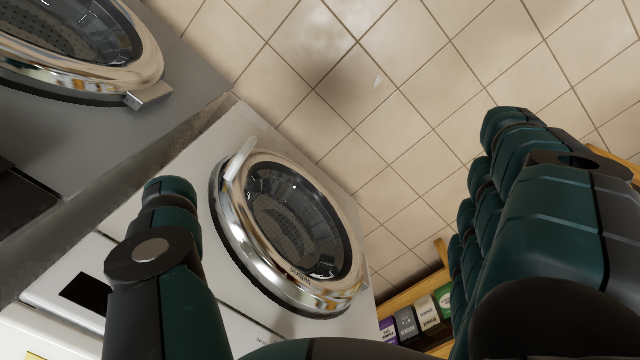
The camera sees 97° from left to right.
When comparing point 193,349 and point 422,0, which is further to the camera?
point 422,0

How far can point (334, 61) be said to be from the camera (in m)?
0.928

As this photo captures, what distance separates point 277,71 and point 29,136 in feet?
2.313

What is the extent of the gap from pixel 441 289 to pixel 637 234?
1349 millimetres

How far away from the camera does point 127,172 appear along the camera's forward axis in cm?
50.7

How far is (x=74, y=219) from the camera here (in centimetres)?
43.2

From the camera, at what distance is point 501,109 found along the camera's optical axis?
140 mm

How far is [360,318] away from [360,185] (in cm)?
58.6

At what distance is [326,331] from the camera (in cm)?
54.3

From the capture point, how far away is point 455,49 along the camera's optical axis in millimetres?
904

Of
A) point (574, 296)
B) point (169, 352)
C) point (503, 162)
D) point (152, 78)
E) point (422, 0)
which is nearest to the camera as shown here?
point (574, 296)

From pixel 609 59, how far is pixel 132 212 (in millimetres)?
1372

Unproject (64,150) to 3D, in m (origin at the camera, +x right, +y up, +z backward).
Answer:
(-0.338, 0.039, -0.373)

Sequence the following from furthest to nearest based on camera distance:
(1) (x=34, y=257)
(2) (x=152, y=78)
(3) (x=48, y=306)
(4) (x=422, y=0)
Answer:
(4) (x=422, y=0), (2) (x=152, y=78), (1) (x=34, y=257), (3) (x=48, y=306)

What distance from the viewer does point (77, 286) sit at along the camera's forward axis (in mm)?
303

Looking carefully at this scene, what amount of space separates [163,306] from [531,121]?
16.2cm

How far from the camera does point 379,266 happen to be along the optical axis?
4.492ft

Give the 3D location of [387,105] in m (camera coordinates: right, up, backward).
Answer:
(0.237, 0.262, -0.993)

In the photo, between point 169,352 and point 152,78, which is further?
point 152,78

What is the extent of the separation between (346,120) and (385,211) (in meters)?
0.439

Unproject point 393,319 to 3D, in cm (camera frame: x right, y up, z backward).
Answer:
(34.5, -65.6, -132.8)

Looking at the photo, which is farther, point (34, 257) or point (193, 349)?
point (34, 257)

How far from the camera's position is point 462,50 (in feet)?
2.965
